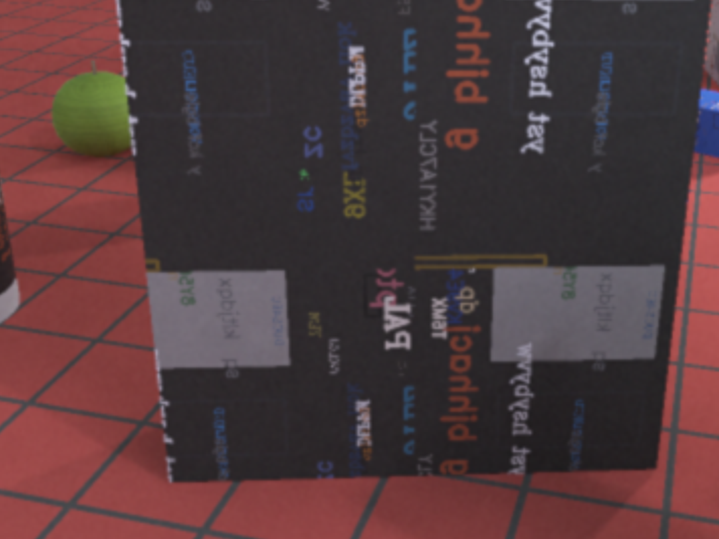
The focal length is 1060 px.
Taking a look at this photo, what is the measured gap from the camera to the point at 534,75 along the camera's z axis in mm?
374

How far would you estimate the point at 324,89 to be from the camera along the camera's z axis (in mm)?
378

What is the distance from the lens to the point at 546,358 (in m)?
0.428

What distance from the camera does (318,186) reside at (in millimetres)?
395

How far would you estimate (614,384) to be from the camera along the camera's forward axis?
43.3cm

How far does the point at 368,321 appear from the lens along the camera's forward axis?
0.421 meters
